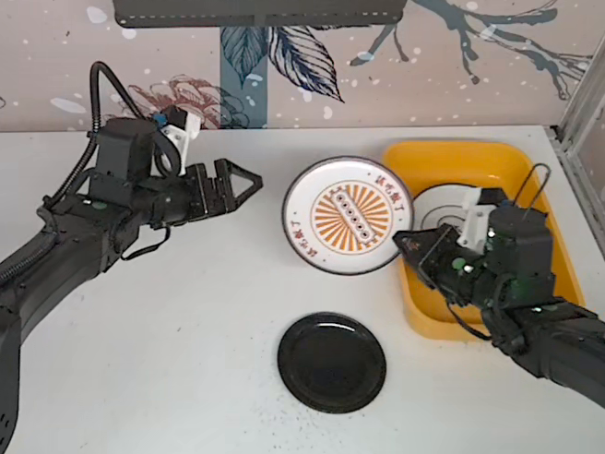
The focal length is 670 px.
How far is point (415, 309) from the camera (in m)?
0.918
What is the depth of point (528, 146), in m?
1.205
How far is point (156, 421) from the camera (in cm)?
89.6
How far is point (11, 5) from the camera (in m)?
1.066
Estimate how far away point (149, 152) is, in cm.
74.5
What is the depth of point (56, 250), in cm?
62.0
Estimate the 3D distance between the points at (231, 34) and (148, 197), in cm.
44.9
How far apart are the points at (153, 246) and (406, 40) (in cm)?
60.8
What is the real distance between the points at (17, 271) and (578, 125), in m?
1.072
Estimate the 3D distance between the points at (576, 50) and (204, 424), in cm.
86.7
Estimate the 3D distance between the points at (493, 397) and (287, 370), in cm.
27.6
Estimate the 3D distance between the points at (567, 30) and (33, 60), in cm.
88.9
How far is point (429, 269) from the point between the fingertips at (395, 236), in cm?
10.5
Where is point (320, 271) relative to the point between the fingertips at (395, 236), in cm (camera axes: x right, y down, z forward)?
-10.2, 4.6, -0.8
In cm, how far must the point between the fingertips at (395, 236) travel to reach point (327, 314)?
16.9
